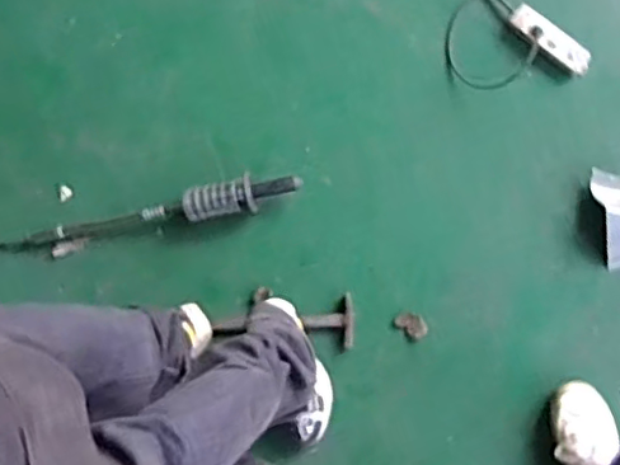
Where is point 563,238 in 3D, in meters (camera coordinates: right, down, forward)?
(0.479, 0.013, 1.345)

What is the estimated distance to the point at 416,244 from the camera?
1.389 m

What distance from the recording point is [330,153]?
1.447 metres

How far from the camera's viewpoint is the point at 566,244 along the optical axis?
1.346 m

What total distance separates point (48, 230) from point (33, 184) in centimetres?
10.2

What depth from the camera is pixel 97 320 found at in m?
1.163

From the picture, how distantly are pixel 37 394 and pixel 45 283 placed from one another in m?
0.831

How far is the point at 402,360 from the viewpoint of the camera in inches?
55.19

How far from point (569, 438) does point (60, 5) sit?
4.356 feet

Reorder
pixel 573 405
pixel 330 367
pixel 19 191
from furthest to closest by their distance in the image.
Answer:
pixel 19 191
pixel 330 367
pixel 573 405

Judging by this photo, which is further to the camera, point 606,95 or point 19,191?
point 19,191

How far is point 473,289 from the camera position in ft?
4.451

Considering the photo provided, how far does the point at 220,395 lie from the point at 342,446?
14.99 inches

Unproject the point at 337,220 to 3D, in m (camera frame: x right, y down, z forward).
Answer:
(0.057, -0.024, 1.433)

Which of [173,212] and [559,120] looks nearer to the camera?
[559,120]

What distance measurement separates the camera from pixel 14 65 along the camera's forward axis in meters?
1.618

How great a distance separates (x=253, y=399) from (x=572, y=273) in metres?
0.627

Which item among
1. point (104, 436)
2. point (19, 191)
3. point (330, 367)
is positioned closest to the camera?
point (104, 436)

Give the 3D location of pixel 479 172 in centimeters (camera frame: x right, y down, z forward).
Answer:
(32.3, -11.4, 136.8)

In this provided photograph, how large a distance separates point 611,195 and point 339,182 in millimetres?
521

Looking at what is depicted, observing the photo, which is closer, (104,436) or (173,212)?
(104,436)

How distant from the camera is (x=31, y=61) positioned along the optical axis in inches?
63.12

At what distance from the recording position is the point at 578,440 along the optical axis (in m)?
1.272
